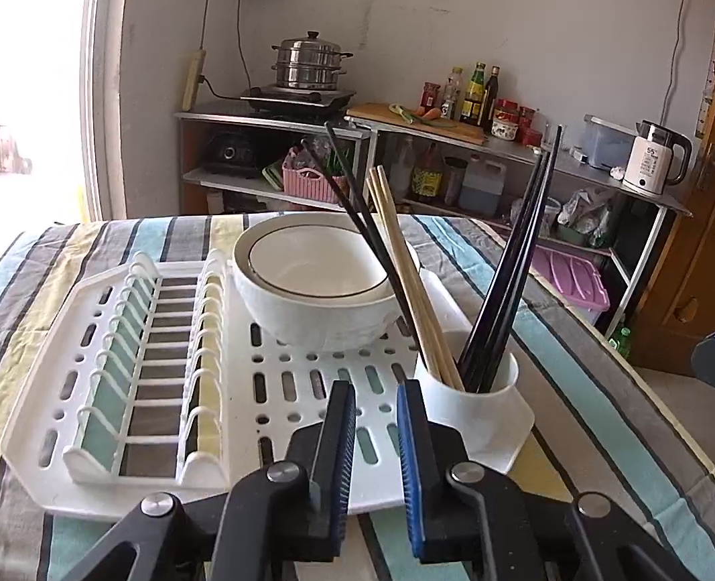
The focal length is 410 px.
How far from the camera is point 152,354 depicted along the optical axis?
317mm

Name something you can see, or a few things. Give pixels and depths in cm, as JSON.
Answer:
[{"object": "white cup", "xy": [474, 421], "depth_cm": 24.7}, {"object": "white drying rack", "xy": [278, 387], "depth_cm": 30.8}]

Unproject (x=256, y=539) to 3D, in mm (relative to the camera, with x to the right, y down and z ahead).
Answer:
(-18, 44, 62)

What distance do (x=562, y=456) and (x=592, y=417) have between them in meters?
0.064

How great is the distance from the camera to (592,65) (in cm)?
127.1

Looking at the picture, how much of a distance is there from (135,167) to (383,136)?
86.8 centimetres

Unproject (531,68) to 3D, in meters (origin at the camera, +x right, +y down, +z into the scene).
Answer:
(0.678, -0.885, 1.357)

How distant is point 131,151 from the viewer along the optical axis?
3.905ft

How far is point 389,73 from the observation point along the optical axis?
153.0 centimetres

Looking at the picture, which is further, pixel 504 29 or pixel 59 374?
pixel 504 29

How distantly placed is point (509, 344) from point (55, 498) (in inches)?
16.30

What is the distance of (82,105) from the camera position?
1.030 m

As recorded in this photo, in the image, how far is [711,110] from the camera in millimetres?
933

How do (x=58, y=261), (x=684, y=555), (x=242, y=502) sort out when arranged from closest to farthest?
1. (x=242, y=502)
2. (x=684, y=555)
3. (x=58, y=261)

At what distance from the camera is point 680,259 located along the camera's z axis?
120.1 centimetres

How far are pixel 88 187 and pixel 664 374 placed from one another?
2446mm

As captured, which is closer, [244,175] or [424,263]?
[424,263]

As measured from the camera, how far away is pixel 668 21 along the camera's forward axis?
1.050m
